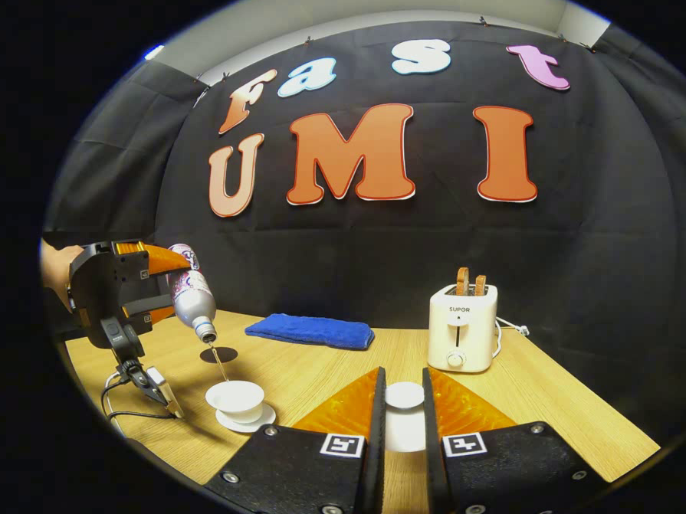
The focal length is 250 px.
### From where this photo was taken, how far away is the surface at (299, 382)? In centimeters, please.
38.5 cm.

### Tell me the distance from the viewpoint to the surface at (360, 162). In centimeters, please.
59.3 cm.

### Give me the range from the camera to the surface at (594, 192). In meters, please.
0.348 m.

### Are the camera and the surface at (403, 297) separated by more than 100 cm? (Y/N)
N.

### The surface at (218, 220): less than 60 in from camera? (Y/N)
Y.

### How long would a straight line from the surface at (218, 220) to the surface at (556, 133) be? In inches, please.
43.9 in.

